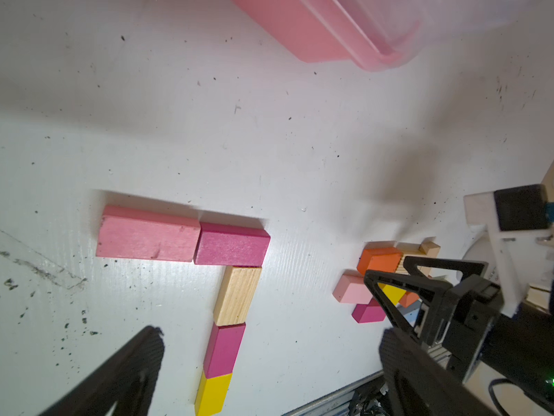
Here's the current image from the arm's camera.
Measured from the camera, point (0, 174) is 12.2 centimeters away.
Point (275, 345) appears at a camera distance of 28.6 centimeters.
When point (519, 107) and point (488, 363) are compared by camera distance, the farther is point (519, 107).
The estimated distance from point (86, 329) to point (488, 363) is 33.4 centimeters.
